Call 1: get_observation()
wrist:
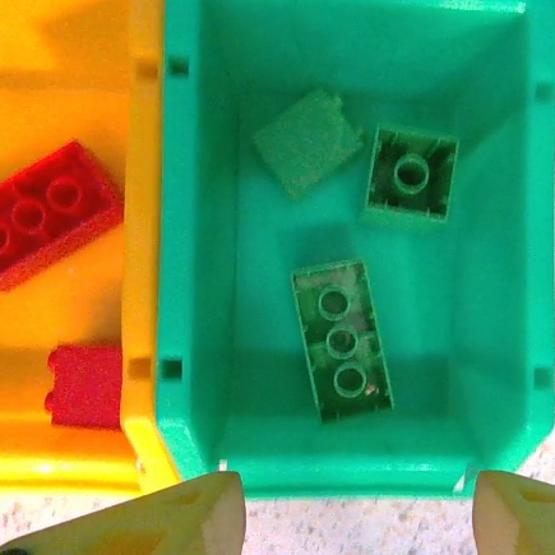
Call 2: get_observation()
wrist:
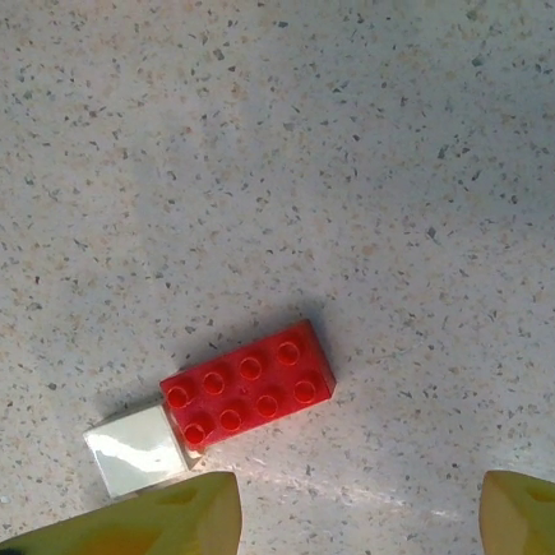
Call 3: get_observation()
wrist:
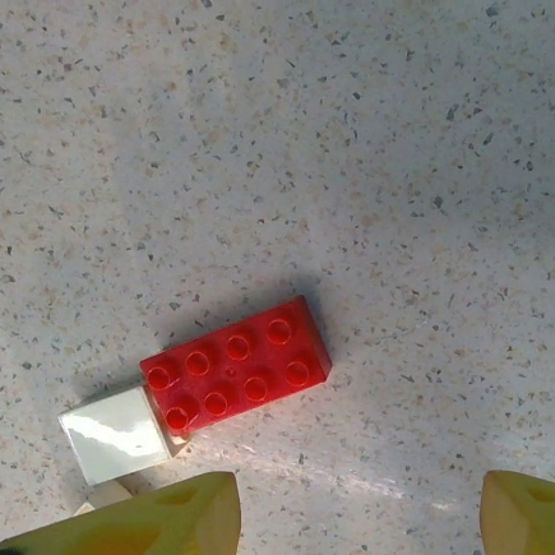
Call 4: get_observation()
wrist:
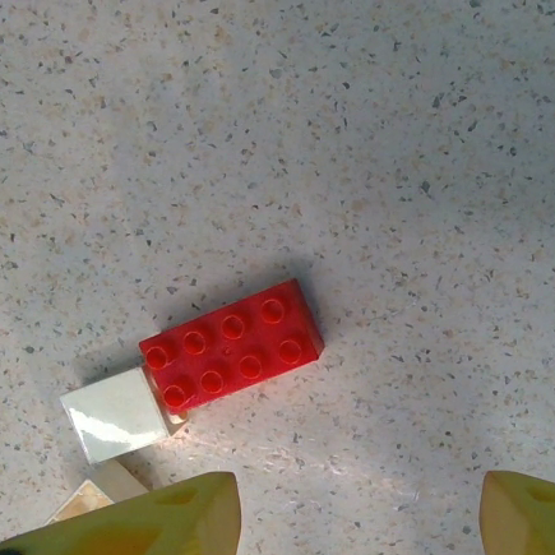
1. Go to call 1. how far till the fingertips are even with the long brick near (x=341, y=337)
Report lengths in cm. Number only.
11.2
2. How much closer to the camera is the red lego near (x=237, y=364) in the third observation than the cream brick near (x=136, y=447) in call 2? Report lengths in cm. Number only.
2.8
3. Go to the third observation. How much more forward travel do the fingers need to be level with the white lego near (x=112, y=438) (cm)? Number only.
8.3
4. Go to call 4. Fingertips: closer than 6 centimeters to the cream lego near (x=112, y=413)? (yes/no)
no
